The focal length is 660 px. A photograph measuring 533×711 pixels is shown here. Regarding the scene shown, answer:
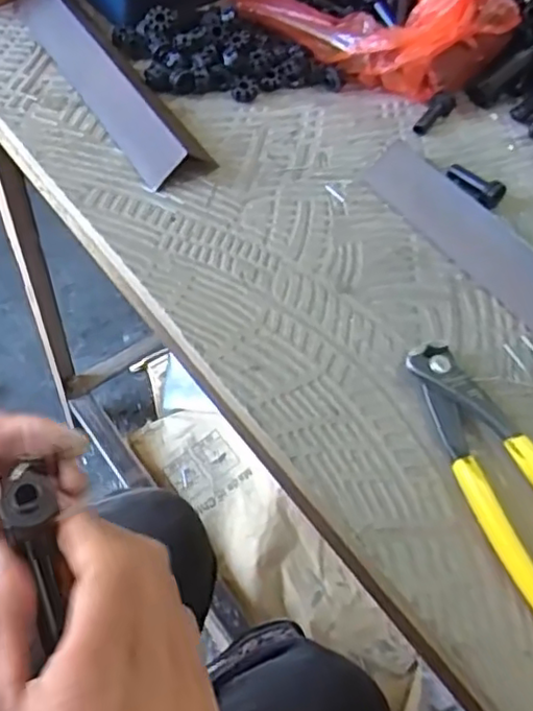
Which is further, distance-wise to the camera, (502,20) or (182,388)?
(182,388)

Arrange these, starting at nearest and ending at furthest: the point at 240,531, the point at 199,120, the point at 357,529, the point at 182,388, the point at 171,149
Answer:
the point at 357,529 < the point at 171,149 < the point at 199,120 < the point at 240,531 < the point at 182,388

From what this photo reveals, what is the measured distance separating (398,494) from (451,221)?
0.595 feet

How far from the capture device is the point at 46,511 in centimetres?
21.4

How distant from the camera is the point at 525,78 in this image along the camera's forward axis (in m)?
0.508

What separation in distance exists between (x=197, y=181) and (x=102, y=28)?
7.87 inches

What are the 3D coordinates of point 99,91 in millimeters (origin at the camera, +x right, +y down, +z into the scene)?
(-119, -189, 442)

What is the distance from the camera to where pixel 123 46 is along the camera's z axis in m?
0.484

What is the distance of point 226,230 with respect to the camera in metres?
0.409

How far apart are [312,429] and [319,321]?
0.067 m

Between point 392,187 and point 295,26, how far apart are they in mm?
164

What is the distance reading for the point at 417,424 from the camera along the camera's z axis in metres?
0.361

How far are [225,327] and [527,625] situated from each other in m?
0.195

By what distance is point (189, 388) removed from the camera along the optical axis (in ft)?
3.661

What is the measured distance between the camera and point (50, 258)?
4.390 ft

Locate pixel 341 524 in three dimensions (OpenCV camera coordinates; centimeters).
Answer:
(3.4, 7.8, 33.1)

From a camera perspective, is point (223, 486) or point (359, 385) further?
point (223, 486)

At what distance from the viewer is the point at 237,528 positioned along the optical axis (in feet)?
3.288

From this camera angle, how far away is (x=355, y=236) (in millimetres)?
421

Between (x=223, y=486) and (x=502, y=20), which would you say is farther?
(x=223, y=486)

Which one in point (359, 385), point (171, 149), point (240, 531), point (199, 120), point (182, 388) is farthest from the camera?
point (182, 388)

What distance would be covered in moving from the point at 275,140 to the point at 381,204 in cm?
8.7

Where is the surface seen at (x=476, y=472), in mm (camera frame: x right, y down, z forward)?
(99, 54, 343)
